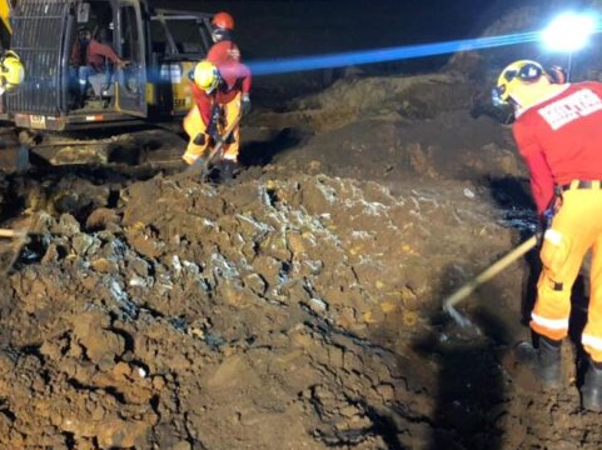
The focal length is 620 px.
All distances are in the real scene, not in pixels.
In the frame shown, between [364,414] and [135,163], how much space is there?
586 cm

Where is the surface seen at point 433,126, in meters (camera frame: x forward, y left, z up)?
(9.12, -1.95, 1.46)

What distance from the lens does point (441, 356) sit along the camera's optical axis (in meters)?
4.26

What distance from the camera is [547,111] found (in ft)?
12.0

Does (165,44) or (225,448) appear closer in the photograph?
(225,448)

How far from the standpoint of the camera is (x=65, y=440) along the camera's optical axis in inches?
130

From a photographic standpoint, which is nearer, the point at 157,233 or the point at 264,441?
the point at 264,441

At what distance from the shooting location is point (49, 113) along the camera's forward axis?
7.13 meters

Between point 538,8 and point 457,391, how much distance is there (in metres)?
14.3

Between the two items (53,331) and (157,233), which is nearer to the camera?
(53,331)

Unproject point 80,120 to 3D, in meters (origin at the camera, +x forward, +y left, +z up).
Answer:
(7.29, 2.69, 1.27)

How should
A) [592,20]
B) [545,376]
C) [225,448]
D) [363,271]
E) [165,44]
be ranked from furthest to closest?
[592,20]
[165,44]
[363,271]
[545,376]
[225,448]

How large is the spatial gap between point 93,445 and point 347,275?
2.36 m

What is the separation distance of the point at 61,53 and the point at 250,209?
3.25m

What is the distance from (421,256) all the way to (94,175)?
4.24 m

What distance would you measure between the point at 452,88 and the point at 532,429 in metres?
9.96

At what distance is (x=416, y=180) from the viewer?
24.8ft

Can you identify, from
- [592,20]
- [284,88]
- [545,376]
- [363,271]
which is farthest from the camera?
[284,88]

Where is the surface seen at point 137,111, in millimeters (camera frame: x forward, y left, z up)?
(7651, 2087, 1442)

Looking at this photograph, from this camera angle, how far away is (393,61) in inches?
734

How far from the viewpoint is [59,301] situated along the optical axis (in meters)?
4.28

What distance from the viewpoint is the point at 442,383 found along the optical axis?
403 centimetres

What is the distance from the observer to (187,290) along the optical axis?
4.58 metres
